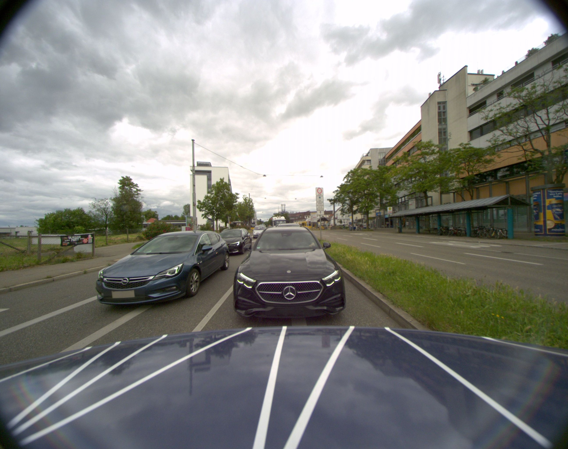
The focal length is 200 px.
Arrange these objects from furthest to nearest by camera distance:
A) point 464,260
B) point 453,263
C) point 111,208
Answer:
1. point 111,208
2. point 464,260
3. point 453,263

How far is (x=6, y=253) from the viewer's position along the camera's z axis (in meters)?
11.3

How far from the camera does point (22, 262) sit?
9.17 m

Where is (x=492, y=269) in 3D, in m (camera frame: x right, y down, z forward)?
(7.71, 1.57, 7.41)

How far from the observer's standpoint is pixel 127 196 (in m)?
47.8

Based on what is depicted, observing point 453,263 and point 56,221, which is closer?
point 453,263

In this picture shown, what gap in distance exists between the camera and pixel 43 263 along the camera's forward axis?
331 inches

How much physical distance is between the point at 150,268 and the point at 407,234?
2968 centimetres

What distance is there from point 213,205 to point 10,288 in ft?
75.7

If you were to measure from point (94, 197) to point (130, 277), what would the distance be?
5575 cm

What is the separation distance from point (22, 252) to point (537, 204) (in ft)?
114

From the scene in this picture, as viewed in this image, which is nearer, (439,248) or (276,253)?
(276,253)

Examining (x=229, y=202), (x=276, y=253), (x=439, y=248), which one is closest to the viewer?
(x=276, y=253)

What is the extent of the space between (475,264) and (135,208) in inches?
2346

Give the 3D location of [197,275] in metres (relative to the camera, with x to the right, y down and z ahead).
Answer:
(-2.08, 1.15, 4.73)

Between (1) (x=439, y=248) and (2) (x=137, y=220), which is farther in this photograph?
(2) (x=137, y=220)

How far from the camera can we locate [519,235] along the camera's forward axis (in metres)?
19.5

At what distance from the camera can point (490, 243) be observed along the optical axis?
608 inches

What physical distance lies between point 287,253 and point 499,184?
33968 mm

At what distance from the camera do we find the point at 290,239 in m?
4.79

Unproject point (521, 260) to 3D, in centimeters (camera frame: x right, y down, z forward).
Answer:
(1122, 159, 945)

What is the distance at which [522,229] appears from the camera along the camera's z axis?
23259mm

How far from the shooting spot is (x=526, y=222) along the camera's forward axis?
20809mm
